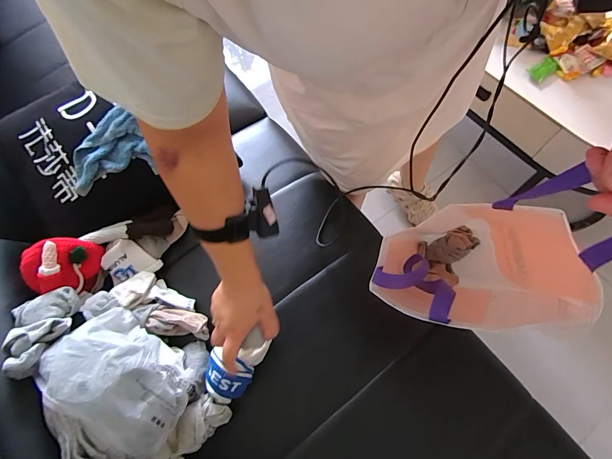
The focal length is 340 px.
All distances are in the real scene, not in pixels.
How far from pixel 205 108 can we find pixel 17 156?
68.3cm

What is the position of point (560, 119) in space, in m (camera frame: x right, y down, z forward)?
(0.607, -0.263, 0.801)

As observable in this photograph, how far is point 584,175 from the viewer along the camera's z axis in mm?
272

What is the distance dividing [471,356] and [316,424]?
0.31 metres

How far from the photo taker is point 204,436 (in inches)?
20.40

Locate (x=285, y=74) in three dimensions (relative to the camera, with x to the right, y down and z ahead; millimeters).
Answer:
(-30, -226, 488)

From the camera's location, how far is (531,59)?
846 millimetres

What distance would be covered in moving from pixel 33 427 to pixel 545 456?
789 millimetres

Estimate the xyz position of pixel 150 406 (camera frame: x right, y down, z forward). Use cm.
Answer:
(-22.1, 25.2, 47.6)

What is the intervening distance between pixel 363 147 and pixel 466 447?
0.52 metres

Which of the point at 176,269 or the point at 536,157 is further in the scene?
the point at 536,157

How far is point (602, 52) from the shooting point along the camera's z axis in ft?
2.69

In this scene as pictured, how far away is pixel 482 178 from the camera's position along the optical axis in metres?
1.11

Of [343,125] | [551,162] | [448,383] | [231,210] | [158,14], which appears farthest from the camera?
[551,162]

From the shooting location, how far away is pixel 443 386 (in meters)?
0.59

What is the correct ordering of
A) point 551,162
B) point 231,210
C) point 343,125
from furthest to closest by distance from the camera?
point 551,162 > point 343,125 > point 231,210

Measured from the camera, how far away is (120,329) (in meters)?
0.55

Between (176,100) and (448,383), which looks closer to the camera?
(176,100)

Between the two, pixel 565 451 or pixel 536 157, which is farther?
pixel 536 157

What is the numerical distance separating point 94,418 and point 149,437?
79 millimetres

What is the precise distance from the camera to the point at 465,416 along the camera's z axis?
1.876ft

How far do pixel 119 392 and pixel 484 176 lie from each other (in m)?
1.14

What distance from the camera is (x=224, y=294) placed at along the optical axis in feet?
1.50
